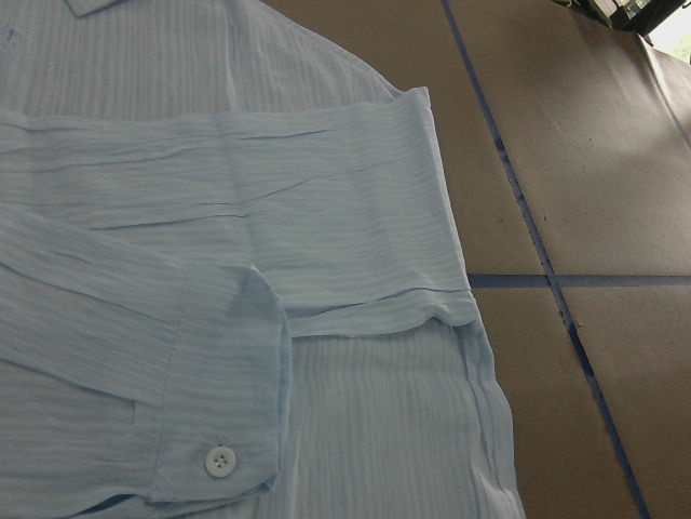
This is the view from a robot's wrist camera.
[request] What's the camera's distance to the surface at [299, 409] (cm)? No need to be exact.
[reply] 25
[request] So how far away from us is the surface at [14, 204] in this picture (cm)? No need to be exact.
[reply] 23
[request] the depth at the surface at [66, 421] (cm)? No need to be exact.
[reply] 20
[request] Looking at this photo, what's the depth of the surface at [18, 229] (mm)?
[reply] 222
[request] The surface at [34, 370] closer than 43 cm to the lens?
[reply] Yes.
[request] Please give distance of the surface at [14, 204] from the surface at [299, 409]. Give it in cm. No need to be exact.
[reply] 16
